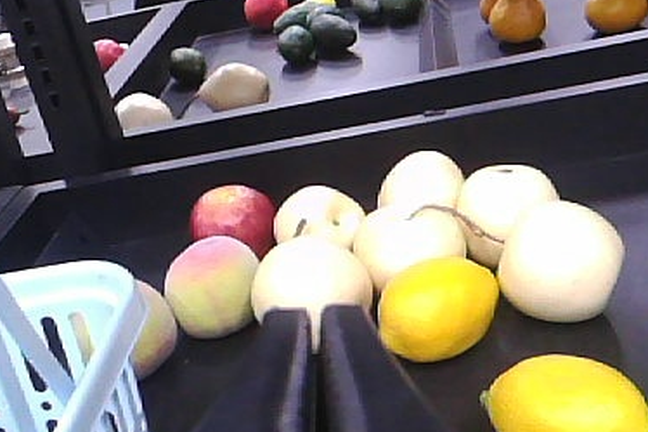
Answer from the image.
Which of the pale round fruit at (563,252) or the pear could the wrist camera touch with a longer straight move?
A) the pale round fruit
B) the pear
B)
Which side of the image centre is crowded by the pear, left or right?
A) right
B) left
A)
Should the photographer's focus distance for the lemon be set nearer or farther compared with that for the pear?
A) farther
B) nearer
B)
